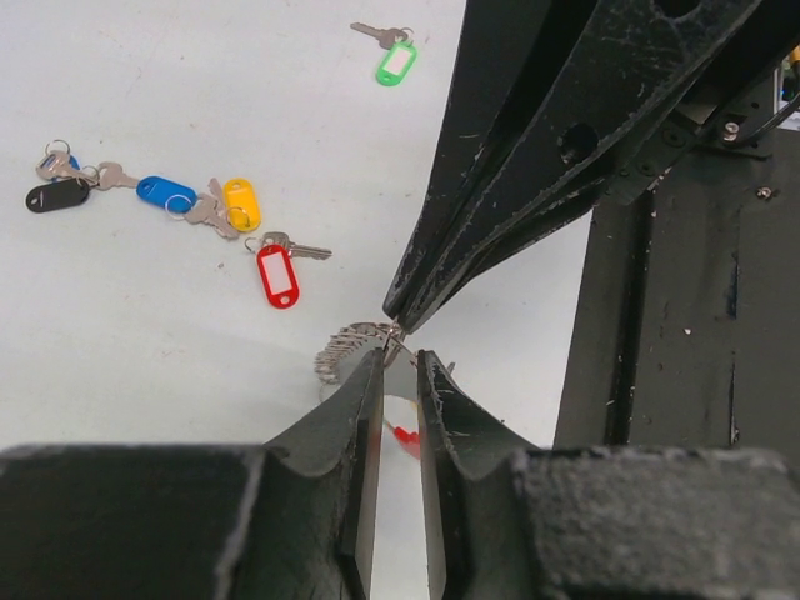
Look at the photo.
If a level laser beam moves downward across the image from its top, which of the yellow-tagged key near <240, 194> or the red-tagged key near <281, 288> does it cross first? The yellow-tagged key.
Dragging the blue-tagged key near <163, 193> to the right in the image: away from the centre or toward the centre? Toward the centre.
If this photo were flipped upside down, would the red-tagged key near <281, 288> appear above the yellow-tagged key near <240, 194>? Yes.
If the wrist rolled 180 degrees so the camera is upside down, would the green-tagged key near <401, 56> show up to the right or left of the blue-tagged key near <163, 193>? Left.
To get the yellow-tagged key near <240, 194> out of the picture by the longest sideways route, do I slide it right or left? Right.
